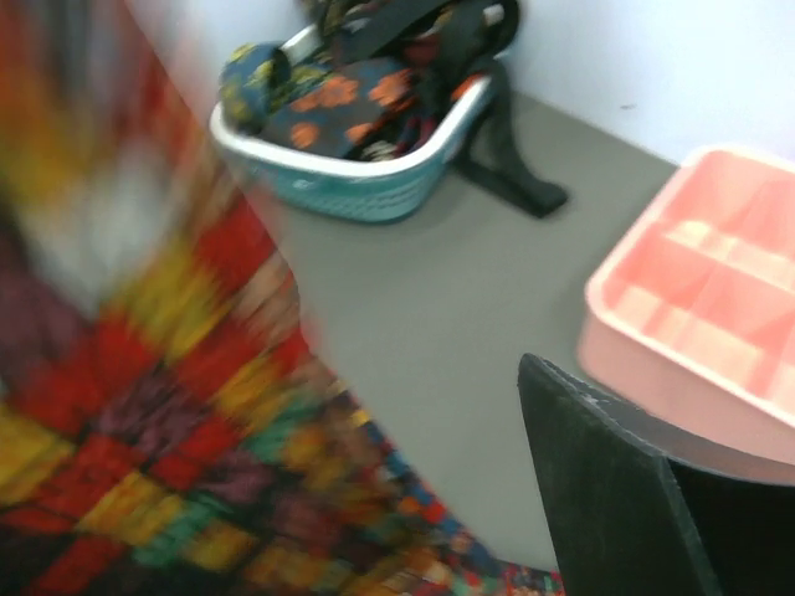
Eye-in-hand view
**Question:** how much further forward from the fingertips to the pink tray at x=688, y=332
**Answer:** around 14.9 cm

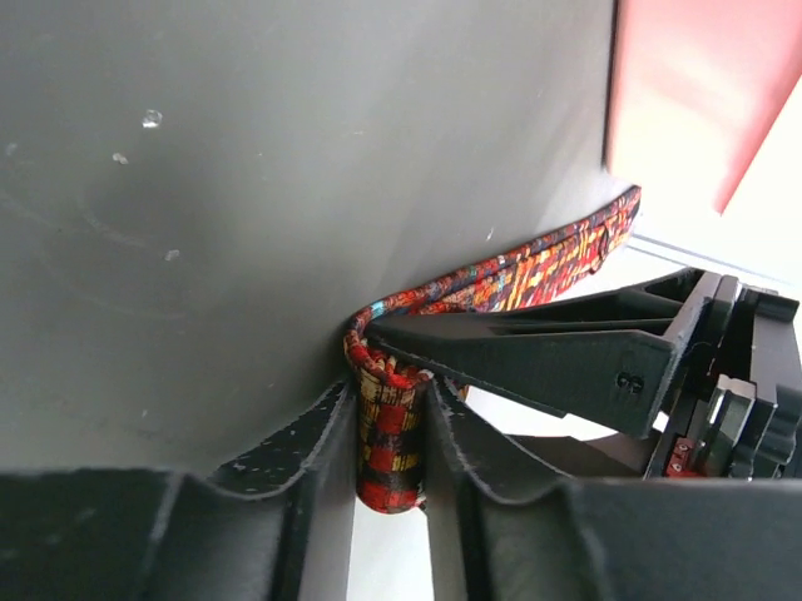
**Question:** how much further forward from the fingertips to the plaid roll
**Answer:** around 7.9 cm

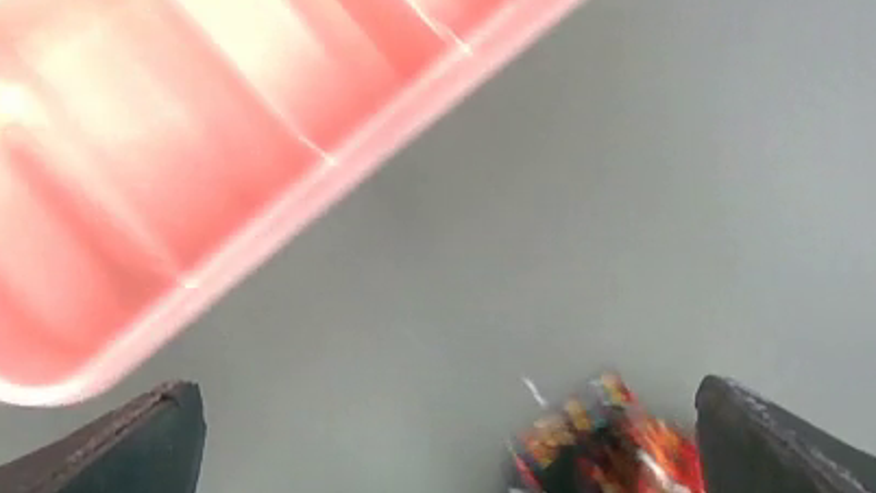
**Question:** how much further forward from the fingertips to the pink tray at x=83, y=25
**Answer:** around 20.1 cm

